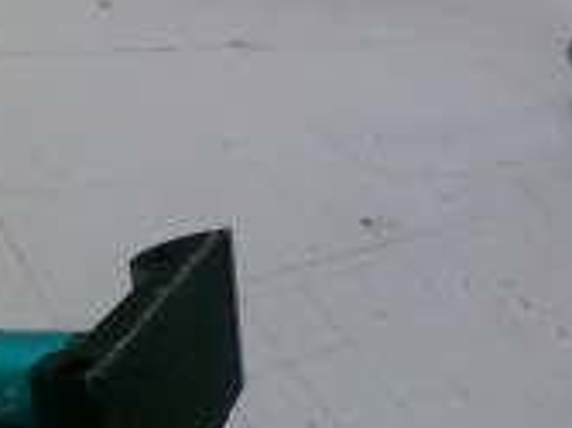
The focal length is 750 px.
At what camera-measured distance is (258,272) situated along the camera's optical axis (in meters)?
0.222

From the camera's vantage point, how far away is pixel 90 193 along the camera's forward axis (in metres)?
0.233

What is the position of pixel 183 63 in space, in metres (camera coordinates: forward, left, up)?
(0.307, 0.038, 0.059)

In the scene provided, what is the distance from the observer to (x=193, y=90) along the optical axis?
0.964 feet

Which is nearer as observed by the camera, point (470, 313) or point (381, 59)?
point (470, 313)

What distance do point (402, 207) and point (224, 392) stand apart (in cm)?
18.0

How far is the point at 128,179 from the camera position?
24.3 centimetres

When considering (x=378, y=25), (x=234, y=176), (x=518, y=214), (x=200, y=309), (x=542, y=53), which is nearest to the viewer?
(x=200, y=309)

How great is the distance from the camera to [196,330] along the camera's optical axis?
0.089m

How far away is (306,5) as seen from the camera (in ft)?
1.276

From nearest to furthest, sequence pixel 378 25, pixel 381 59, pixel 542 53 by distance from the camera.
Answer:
pixel 381 59 < pixel 378 25 < pixel 542 53

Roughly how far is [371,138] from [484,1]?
8.93 inches

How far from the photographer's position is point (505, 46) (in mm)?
422

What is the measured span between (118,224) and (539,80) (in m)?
0.264

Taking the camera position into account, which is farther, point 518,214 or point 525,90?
point 525,90

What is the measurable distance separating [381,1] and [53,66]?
206 mm

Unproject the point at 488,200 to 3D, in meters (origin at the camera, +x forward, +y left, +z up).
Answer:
(0.284, -0.080, 0.006)

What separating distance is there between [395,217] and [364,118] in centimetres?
6.5

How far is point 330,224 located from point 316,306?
4.0cm

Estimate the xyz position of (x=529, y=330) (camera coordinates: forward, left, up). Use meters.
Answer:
(0.229, -0.078, -0.037)

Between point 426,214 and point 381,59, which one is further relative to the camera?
point 381,59

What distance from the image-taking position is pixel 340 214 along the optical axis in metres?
0.254

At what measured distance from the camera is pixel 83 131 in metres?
0.257
